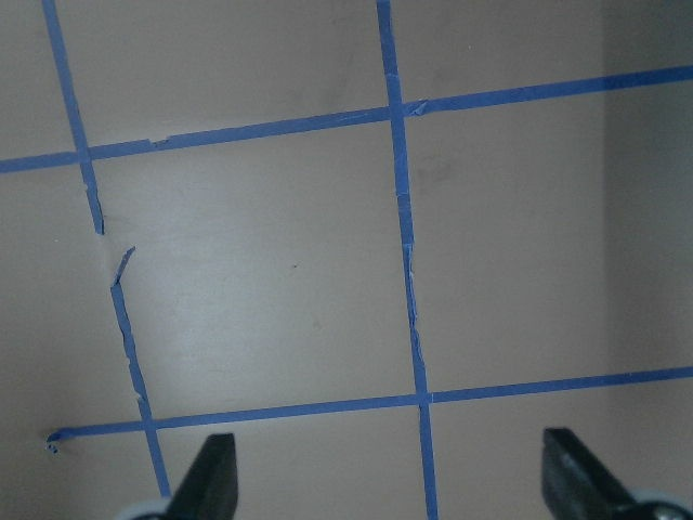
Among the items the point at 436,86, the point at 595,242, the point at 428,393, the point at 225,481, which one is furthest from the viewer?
the point at 428,393

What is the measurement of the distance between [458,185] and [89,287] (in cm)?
31.3

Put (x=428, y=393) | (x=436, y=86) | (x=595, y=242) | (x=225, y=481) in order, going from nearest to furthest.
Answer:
(x=225, y=481)
(x=436, y=86)
(x=595, y=242)
(x=428, y=393)

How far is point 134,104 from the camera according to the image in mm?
379

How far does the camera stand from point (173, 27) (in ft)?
1.195

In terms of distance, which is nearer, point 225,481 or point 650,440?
point 225,481

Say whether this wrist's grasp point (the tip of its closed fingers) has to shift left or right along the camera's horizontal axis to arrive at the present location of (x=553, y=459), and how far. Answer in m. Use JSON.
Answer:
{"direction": "right", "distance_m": 0.044}

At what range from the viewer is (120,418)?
1.481 ft

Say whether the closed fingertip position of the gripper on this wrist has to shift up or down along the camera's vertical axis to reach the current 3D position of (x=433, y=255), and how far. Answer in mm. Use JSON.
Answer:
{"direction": "up", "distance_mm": 63}

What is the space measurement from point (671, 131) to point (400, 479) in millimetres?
364

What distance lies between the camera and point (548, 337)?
0.419 m

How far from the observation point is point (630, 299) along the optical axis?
1.337 feet

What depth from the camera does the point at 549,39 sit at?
1.176ft

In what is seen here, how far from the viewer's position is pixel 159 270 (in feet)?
1.356

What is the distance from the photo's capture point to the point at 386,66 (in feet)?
1.204

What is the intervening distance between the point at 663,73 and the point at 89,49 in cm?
41.9

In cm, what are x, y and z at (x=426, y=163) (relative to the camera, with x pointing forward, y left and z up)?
(38.5, -6.0, 7.5)

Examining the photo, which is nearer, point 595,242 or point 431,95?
point 431,95

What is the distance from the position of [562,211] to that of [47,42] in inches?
16.10

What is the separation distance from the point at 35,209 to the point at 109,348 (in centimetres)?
12.9

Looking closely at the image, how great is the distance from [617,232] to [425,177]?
158 mm

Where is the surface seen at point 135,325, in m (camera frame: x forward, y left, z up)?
(0.427, 0.180, -0.054)

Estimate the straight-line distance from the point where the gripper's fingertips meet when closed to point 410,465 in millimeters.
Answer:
325

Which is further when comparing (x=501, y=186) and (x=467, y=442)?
(x=467, y=442)

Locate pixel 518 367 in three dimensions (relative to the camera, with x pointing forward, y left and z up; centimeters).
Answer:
(42.7, -14.5, -9.0)

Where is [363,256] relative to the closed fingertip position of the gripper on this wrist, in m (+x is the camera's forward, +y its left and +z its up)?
(0.245, 0.000, 0.062)

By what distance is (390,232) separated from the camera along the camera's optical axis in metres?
0.400
